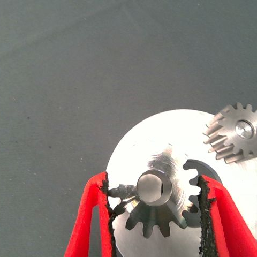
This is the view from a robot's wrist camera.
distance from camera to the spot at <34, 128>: 0.170 m.
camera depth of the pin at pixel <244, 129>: 0.143 m.
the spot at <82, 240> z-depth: 0.069 m.
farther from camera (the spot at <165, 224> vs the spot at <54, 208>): The spot at <54, 208>.
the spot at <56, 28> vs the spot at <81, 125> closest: The spot at <81, 125>.
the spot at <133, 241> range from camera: 0.143 m.
